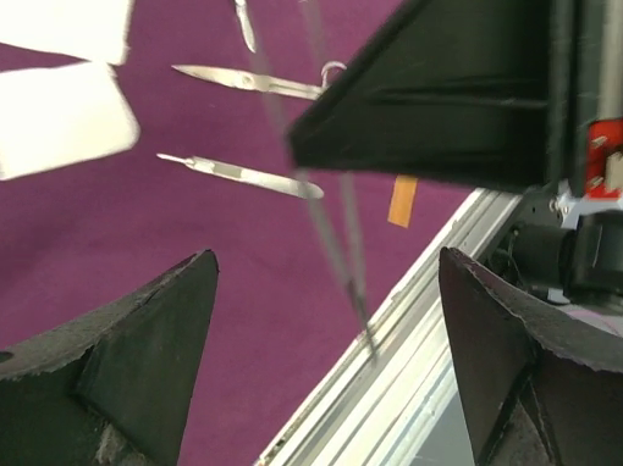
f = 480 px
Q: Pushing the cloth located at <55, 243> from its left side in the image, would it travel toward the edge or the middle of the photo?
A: The middle
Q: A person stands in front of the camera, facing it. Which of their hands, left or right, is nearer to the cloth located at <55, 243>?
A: Right
